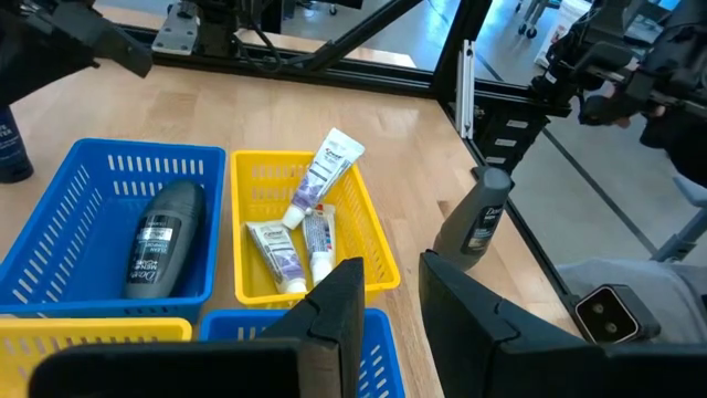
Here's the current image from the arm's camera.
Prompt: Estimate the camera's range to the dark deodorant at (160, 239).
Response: 25.8 centimeters

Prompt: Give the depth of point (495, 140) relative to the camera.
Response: 69.1 centimeters

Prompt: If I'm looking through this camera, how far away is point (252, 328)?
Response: 21.9 centimeters

